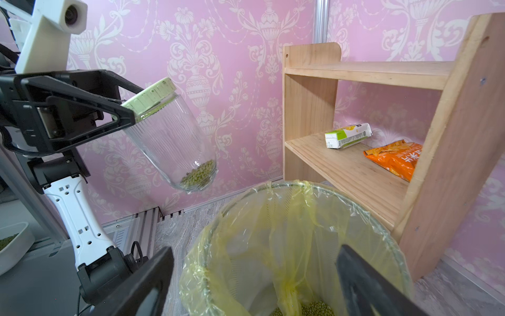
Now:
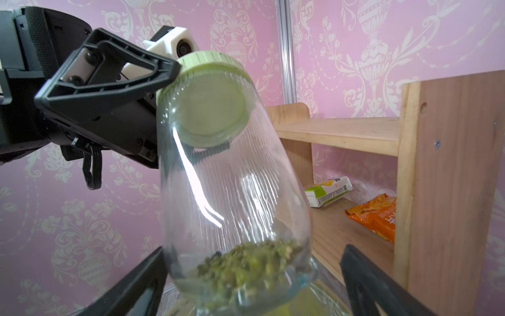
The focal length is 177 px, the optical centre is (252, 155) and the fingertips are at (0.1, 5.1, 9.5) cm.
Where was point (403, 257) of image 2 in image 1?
[421, 175]
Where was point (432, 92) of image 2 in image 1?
[498, 26]
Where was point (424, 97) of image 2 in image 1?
[489, 30]
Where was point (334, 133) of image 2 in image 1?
[379, 71]
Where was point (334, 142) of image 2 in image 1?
[378, 79]
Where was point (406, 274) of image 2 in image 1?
[419, 189]
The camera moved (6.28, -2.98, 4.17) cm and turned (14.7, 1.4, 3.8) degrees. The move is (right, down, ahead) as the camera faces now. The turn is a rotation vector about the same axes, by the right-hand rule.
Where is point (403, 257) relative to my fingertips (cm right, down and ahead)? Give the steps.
Match in image 1: (421, 175)
Lens distortion: small, but non-square pixels can throw off triangulation
Estimated depth ~ 18.9 cm
Right of the camera ~ 16.1 cm
Down from the camera ~ 10.2 cm
Offset = (right, down, depth) - fingertips = (16.1, 10.2, 18.9) - (0.1, 5.1, 9.5) = (16.0, 5.1, 9.4) cm
Between the fingers? no
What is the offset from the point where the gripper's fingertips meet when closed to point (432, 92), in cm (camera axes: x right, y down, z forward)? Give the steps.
Match in image 1: (498, 26)
Lens distortion: small, but non-square pixels can throw off triangulation
Estimated depth ~ 15.7 cm
Right of the camera ~ 16.0 cm
Down from the camera ~ -5.2 cm
Offset = (right, down, depth) - fingertips = (16.0, -5.2, 15.7) - (0.1, 5.1, 9.5) = (15.9, -10.3, 6.2) cm
Between the fingers? no
